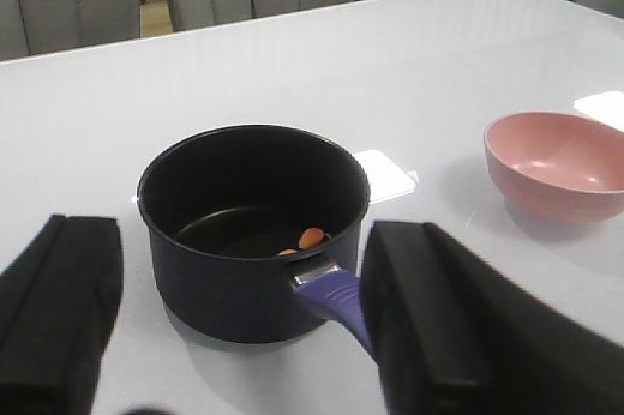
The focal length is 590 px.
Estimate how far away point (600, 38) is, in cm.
85.9
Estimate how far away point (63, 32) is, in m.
1.233
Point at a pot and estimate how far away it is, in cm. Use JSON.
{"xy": [241, 304], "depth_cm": 38.4}
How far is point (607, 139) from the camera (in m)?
0.525
